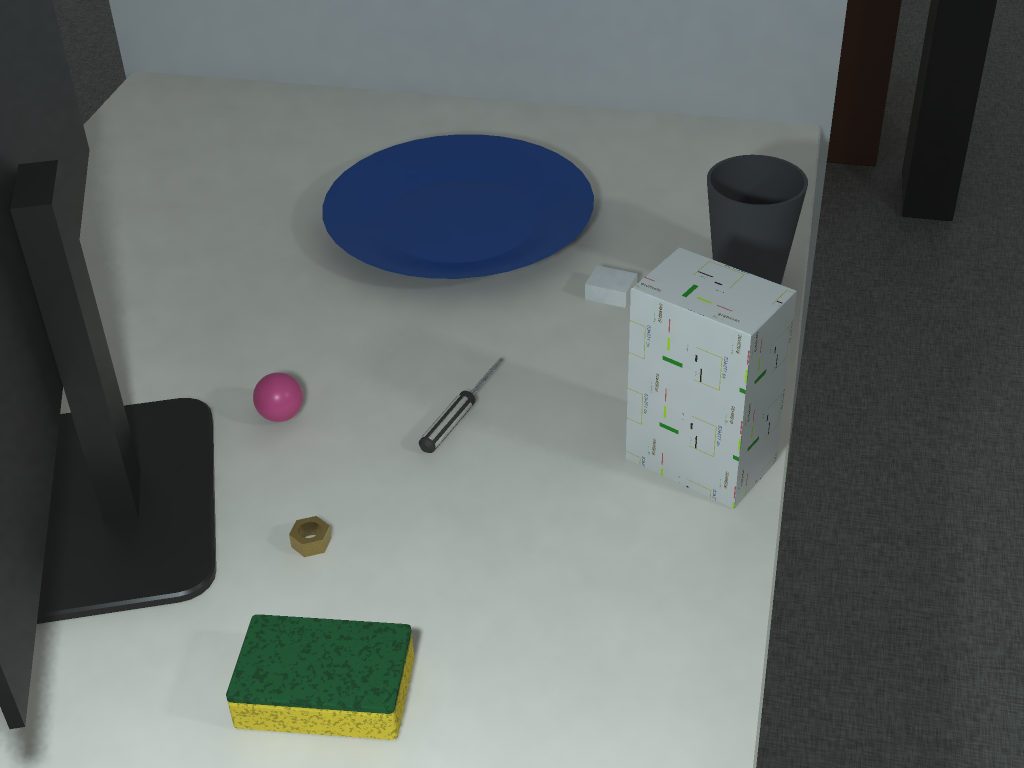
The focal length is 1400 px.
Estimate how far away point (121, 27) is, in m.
1.585
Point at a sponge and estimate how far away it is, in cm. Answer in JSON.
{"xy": [322, 677], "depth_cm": 87.8}
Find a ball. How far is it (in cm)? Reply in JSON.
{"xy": [278, 397], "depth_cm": 109.6}
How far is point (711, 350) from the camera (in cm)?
95.8
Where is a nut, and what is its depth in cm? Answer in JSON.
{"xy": [309, 529], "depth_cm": 101.8}
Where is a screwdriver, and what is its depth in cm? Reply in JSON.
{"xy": [451, 416], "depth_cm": 110.0}
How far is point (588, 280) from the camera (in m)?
1.235
